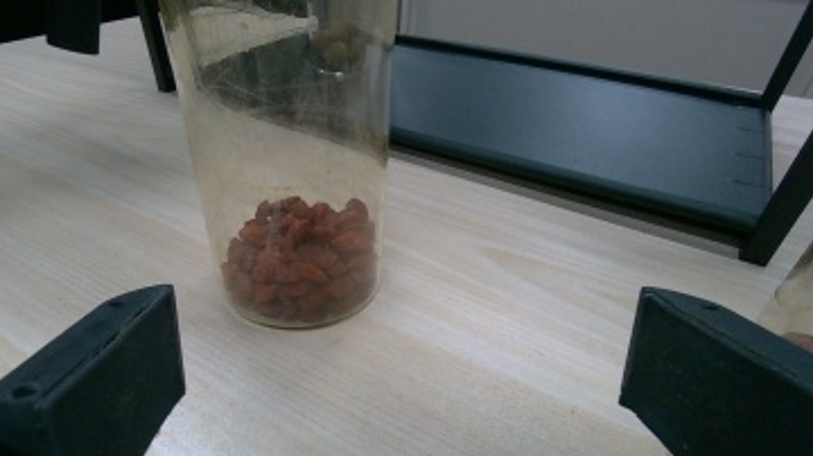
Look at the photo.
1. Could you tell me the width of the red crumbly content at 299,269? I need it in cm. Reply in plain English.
To fit around the red crumbly content at 299,269, the fingers should spread 5.2 cm.
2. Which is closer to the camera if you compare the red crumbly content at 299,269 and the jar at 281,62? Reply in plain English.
For the red crumbly content at 299,269 versus the jar at 281,62, closer to the camera is the jar.
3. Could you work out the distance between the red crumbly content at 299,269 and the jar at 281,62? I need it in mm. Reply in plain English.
The segment joining the red crumbly content at 299,269 and the jar at 281,62 has a length of 65 mm.
